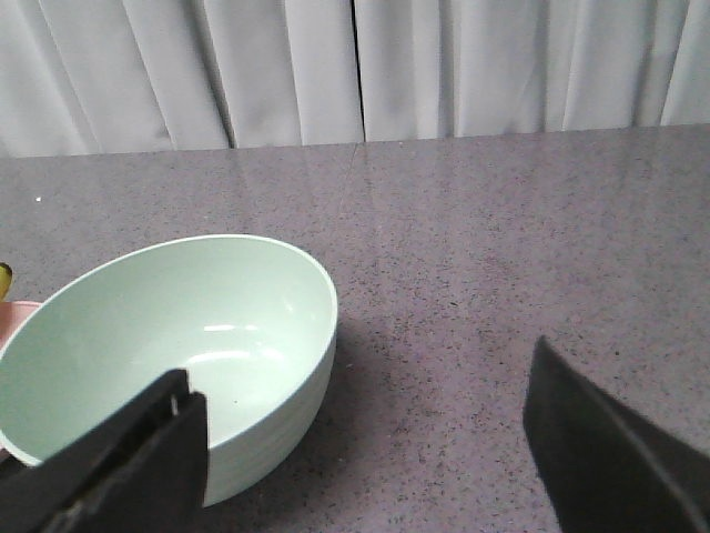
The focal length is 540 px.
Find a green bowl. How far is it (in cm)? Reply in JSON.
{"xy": [168, 345], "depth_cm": 41.2}
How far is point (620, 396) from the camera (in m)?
0.37
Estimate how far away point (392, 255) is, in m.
0.54
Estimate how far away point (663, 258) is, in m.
0.49
